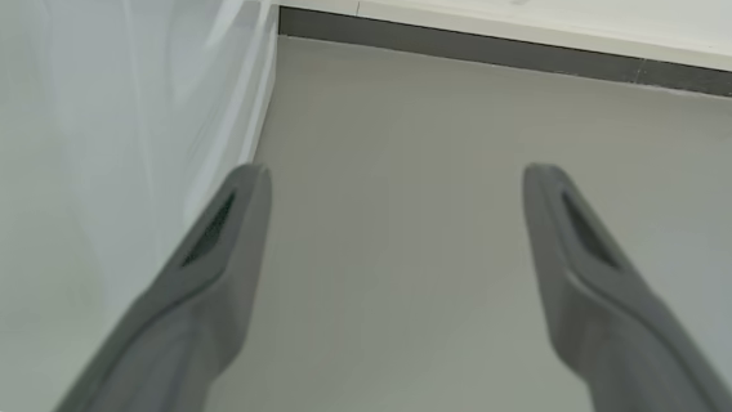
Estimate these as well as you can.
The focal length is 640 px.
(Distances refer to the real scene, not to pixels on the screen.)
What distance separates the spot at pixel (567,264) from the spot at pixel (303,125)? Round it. 0.67 m or so.
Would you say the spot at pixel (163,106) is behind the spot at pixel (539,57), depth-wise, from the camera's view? No.
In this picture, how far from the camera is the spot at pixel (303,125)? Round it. 0.75 m from the camera.
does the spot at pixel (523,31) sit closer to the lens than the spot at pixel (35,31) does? No.
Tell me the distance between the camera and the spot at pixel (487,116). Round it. The depth is 0.79 m.
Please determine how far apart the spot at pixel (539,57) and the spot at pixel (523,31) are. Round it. Estimated: 0.05 m.
